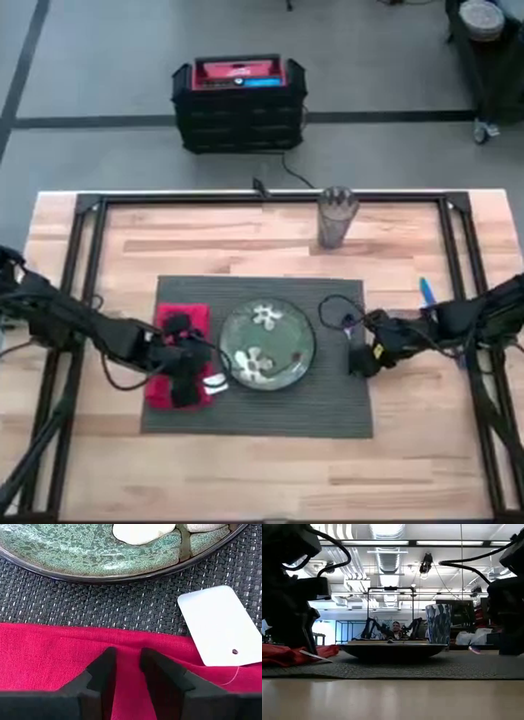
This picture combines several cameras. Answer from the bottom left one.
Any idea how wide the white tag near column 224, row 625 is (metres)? Approx. 0.037 m
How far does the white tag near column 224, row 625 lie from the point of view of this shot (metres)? Approx. 0.104 m
